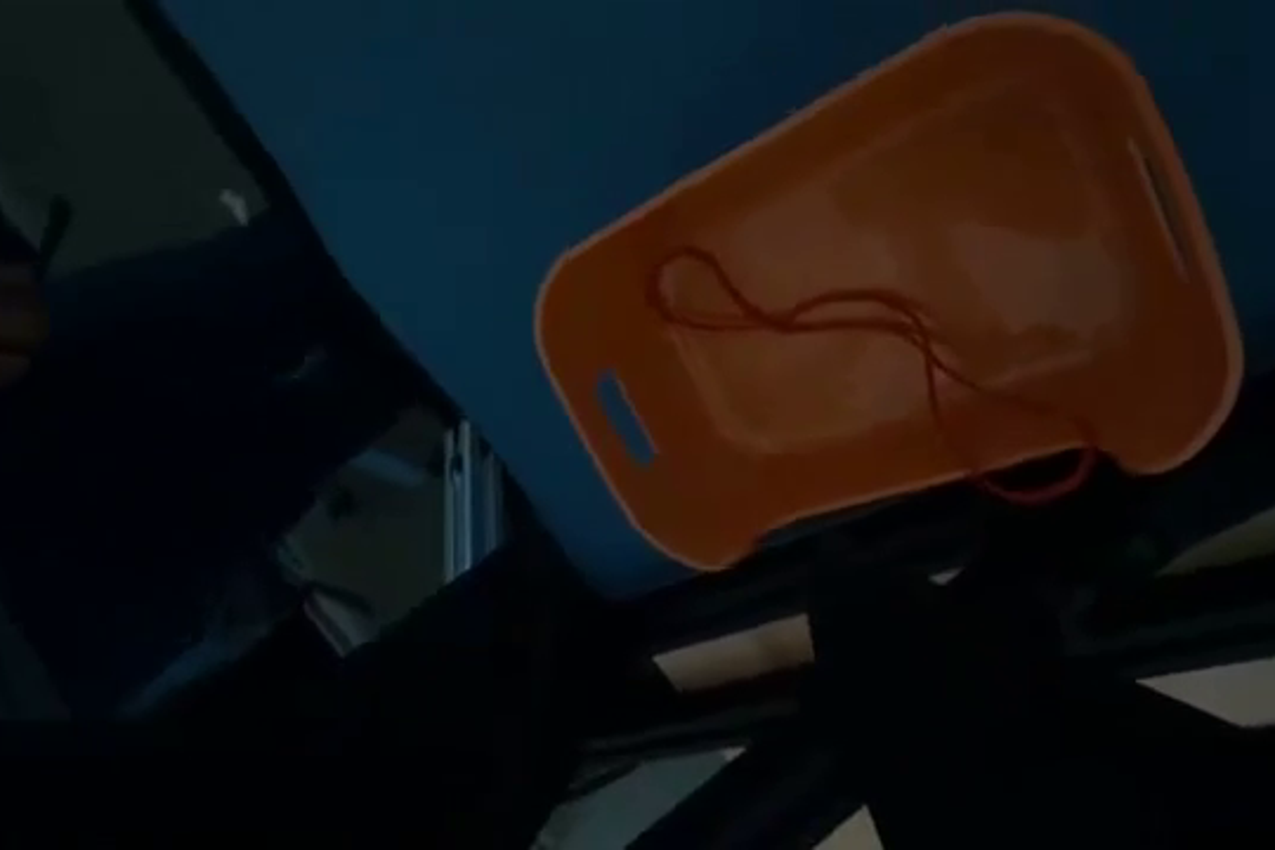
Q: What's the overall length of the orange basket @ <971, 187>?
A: 6.0 in.
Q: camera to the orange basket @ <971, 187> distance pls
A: 7.9 in.
